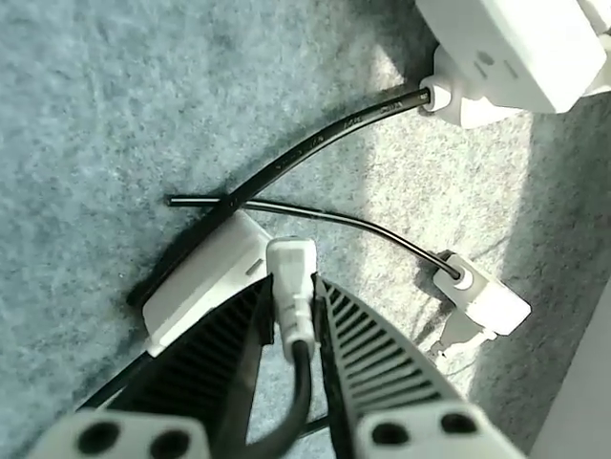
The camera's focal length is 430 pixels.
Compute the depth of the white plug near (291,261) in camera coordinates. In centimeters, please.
12.6 centimeters

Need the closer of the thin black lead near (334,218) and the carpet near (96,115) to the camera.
the carpet

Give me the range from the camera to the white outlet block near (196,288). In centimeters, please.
13.9 centimeters

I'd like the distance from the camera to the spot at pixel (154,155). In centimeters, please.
12.7 centimeters

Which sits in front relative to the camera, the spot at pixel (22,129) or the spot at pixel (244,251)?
the spot at pixel (22,129)

